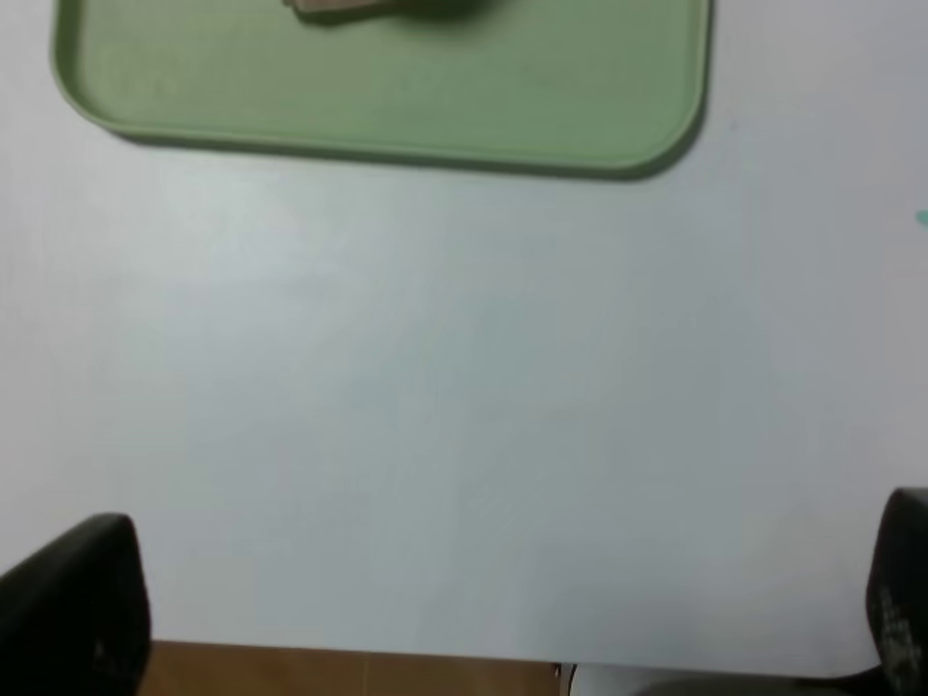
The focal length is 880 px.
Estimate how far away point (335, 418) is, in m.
0.373
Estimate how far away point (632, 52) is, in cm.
37.0
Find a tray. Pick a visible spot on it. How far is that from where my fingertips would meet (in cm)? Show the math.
Where the fingertips would meet: pixel (495, 569), depth ≈ 12.4 cm
Tray: pixel (393, 100), depth ≈ 37.5 cm
Forward = object depth - fingertip depth = 37.5 - 12.4 = 25.1 cm
Right of the fingertips ≈ -3.6 cm
Down from the fingertips ≈ -13.8 cm
Straight-line distance = sqrt(forward^2 + right^2 + down^2) = sqrt(25.1^2 + (-3.6)^2 + (-13.8)^2) = 28.9 cm
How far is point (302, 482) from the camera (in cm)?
37.2
